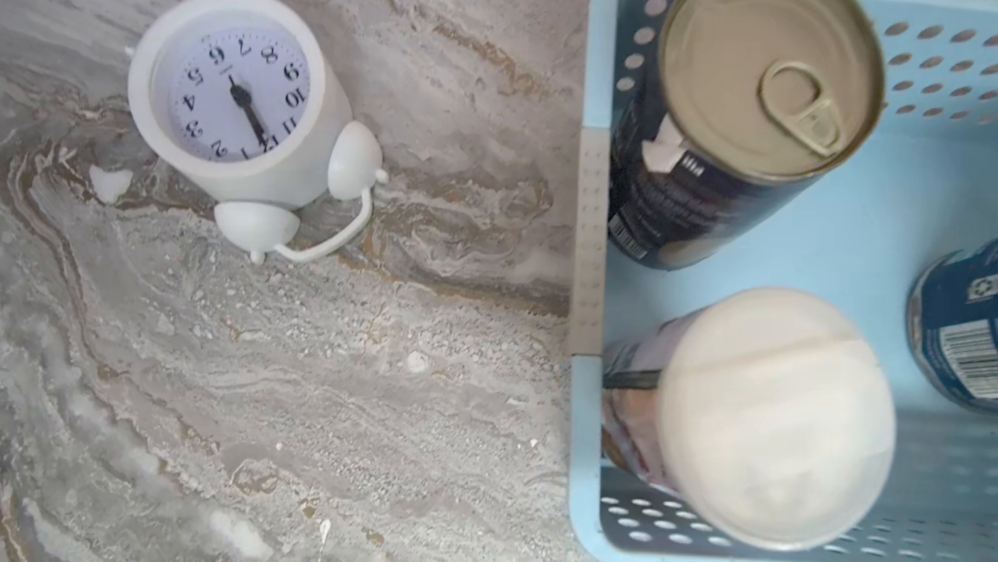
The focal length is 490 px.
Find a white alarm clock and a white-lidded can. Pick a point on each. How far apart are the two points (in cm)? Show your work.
White alarm clock: at (237, 97), depth ≈ 22.4 cm
White-lidded can: at (748, 408), depth ≈ 12.9 cm
Gap across the image ≈ 22.5 cm
Depth gap = 22.4 - 12.9 = 9.5 cm
Straight-line distance = sqrt(gap across the image^2 + depth gap^2) = sqrt(22.5^2 + 9.5^2) = 24.4 cm
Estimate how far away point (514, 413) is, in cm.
24.6
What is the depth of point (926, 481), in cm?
25.1
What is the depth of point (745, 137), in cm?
15.3
